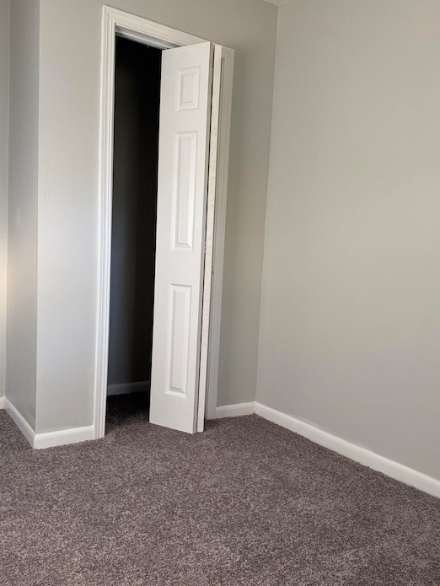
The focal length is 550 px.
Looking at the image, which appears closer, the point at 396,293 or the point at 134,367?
the point at 396,293

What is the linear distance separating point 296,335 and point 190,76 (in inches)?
62.4

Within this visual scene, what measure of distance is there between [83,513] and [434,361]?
1.64 m

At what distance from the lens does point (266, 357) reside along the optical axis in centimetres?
352

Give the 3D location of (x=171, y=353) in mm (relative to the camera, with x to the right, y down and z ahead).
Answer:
(-282, 355, 3205)

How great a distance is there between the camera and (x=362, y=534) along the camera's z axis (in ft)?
6.81

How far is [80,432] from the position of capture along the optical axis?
2958mm

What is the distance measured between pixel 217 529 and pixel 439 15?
93.9 inches

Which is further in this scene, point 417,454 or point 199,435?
point 199,435

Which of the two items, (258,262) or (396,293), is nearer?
(396,293)

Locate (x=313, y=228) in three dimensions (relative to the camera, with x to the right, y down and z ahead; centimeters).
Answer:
(54, -37, 315)

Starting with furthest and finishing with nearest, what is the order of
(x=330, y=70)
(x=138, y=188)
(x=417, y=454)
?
(x=138, y=188)
(x=330, y=70)
(x=417, y=454)

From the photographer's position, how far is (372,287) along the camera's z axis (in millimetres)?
2776

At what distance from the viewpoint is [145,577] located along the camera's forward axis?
1.76 metres

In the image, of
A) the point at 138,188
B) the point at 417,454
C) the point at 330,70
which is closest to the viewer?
the point at 417,454

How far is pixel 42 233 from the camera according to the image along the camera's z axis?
9.18ft

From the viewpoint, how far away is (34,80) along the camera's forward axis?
2797 mm

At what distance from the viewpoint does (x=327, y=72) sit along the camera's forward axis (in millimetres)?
3068

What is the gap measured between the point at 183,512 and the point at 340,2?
2.69 metres

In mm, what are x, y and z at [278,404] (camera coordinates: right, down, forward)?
(368, 697, 3413)

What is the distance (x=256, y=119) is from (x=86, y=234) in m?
1.31

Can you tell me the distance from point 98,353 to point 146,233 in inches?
54.1

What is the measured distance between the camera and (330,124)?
9.98 feet
